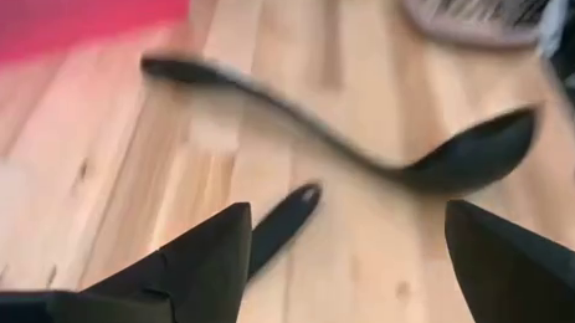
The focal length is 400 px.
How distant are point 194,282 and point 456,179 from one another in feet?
0.814

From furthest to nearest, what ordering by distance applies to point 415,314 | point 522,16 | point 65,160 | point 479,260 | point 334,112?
point 522,16 → point 334,112 → point 65,160 → point 415,314 → point 479,260

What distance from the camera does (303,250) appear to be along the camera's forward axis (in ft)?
0.897

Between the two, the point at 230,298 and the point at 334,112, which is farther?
the point at 334,112

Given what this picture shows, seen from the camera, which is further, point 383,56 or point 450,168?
point 383,56

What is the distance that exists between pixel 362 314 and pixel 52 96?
0.288 meters

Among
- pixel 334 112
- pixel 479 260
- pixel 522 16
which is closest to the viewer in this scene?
pixel 479 260

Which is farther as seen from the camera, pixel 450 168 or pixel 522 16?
pixel 522 16

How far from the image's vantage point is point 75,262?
10.10 inches

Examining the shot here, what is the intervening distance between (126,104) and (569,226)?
36.9 centimetres

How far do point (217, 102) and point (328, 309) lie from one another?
0.624 ft

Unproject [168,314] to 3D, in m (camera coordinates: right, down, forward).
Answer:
(-0.017, 0.022, 0.059)

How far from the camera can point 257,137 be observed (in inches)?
12.88

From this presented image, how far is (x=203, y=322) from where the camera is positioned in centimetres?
7.2

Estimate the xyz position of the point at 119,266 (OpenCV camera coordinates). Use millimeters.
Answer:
(-103, 65, 258)

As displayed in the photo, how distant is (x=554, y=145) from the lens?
0.353 m

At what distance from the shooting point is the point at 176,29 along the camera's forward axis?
0.396 metres

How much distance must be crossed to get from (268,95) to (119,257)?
16.5 cm

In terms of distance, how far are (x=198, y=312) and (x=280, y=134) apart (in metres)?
0.265

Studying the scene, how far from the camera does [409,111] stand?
0.361 meters

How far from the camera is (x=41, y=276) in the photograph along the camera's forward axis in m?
0.250

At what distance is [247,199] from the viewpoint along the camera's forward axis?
29.3cm

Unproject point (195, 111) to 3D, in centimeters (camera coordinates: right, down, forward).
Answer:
(-7.5, -4.2, 33.7)
